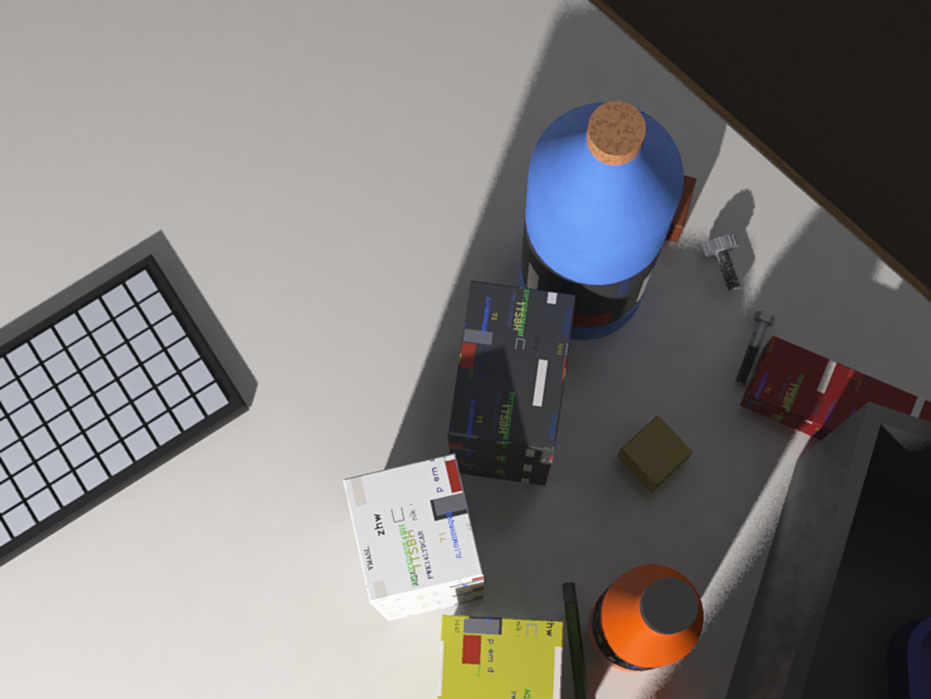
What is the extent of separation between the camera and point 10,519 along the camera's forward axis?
1.13 metres

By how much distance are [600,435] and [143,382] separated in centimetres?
31.6

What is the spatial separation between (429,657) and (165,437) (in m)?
0.23

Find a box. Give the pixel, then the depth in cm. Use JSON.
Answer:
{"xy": [415, 537], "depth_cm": 95.0}

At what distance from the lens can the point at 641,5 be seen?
208.0 centimetres

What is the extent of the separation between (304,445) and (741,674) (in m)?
0.33

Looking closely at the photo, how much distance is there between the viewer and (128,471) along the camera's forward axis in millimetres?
1140

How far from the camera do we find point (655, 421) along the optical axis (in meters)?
1.12

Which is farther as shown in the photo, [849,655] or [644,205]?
[849,655]

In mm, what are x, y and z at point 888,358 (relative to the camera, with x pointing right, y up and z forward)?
(294, -6, 1166)

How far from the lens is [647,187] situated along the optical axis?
917 millimetres

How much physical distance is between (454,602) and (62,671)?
0.879 ft

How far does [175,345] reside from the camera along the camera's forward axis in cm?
115.5

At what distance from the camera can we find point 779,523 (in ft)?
3.71

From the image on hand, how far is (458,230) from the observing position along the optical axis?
118.8 centimetres

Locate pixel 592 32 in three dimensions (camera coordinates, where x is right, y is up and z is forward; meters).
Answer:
(0.092, 0.230, 1.219)

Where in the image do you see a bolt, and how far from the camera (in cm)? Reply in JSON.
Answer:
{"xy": [754, 345], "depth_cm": 115.8}

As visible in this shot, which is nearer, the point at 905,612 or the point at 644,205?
the point at 644,205
